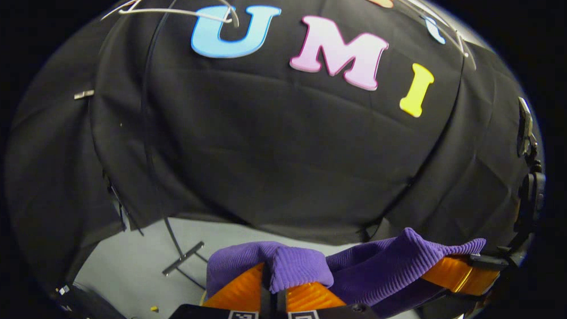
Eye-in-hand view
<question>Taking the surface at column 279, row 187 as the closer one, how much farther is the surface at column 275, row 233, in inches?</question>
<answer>4.2 inches</answer>
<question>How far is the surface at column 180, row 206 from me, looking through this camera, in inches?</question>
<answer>28.7 inches</answer>
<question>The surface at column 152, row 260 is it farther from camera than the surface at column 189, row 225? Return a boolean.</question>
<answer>false</answer>
